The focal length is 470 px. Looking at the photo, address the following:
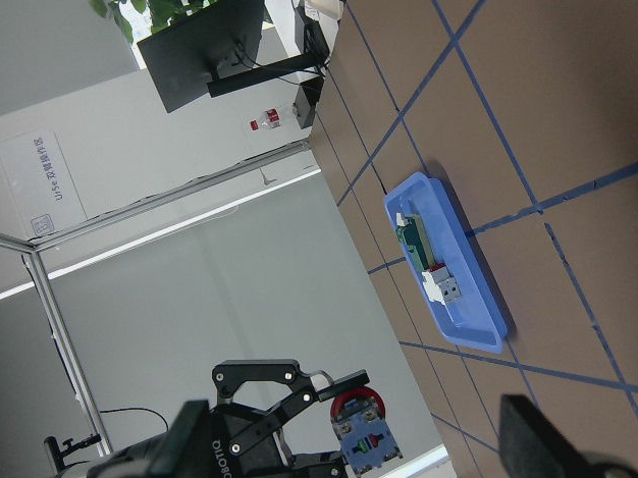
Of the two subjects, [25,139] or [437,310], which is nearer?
[437,310]

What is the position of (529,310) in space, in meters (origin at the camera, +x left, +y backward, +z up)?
(-0.314, -0.701, -0.106)

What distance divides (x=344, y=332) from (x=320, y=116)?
4.863 feet

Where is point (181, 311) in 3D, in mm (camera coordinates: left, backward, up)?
(715, -2466, -378)

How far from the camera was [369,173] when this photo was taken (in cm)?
112.0

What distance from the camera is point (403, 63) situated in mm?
759

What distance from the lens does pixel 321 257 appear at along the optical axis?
8.436ft

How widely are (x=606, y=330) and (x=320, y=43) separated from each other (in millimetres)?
954

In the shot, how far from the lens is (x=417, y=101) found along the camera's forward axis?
76.5 cm

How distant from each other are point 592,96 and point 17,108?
2.837 metres

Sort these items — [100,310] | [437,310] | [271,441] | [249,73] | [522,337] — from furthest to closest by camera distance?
[100,310], [249,73], [437,310], [522,337], [271,441]

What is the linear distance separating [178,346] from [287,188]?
101.5cm

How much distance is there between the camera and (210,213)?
2.549m

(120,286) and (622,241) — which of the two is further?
(120,286)

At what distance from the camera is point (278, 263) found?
2.547m

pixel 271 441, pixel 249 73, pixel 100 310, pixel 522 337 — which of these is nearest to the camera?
pixel 271 441

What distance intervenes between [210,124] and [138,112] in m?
0.392

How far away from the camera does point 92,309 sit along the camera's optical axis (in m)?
2.431

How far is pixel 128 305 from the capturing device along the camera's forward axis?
8.028 ft

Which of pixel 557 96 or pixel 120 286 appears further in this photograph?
pixel 120 286

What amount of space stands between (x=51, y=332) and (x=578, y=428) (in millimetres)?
1310

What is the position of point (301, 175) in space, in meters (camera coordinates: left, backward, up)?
(0.100, -2.624, 0.352)

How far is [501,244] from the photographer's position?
27.49 inches
